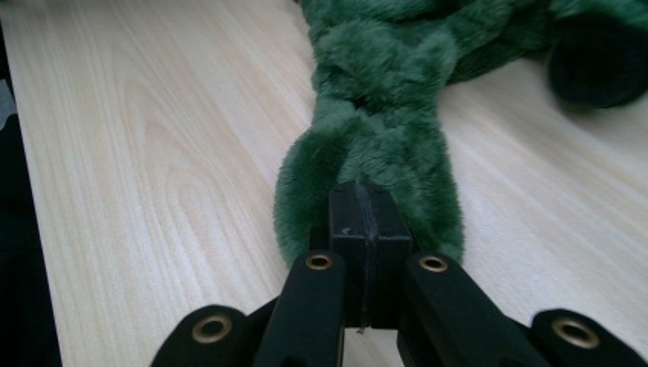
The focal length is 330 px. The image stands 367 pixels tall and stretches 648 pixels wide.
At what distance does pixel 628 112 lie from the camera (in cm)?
14.5

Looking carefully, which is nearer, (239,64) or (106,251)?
(106,251)

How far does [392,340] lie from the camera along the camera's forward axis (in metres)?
0.114

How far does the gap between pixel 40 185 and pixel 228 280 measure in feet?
0.418

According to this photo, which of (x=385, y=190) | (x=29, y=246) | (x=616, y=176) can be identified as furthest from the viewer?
(x=29, y=246)

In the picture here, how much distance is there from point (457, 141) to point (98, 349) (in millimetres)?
175

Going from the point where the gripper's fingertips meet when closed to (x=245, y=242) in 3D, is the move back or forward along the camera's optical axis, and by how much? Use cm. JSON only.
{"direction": "forward", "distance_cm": 3.2}

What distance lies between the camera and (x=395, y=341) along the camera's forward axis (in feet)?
0.377

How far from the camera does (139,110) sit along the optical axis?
0.636 feet

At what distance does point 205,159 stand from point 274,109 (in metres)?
0.044

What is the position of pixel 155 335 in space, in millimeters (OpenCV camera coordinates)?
(-67, 61, 132)

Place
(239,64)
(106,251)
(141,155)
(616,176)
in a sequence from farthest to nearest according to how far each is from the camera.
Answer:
1. (239,64)
2. (141,155)
3. (106,251)
4. (616,176)

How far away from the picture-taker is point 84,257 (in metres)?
0.154

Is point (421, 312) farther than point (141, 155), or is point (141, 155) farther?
point (141, 155)

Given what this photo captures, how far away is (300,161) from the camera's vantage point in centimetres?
11.5

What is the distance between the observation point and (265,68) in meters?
0.194

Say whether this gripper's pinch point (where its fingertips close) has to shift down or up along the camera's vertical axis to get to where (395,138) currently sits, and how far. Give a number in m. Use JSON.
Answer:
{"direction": "up", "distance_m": 0.022}

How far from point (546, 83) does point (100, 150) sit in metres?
0.235

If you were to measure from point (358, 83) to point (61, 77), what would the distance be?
0.683 feet

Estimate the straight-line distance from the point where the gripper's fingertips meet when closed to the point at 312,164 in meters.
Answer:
0.018

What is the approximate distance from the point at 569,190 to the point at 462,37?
8.2 cm

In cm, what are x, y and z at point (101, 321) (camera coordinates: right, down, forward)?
(-9.3, 5.8, 13.8)

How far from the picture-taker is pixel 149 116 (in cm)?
19.0

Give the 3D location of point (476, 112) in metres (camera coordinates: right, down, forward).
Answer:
(0.072, -0.034, 0.157)

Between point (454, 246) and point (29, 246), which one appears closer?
point (454, 246)

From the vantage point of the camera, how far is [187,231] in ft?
0.497

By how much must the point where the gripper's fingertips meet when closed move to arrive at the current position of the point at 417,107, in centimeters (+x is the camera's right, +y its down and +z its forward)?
(2.7, -3.5, 1.4)
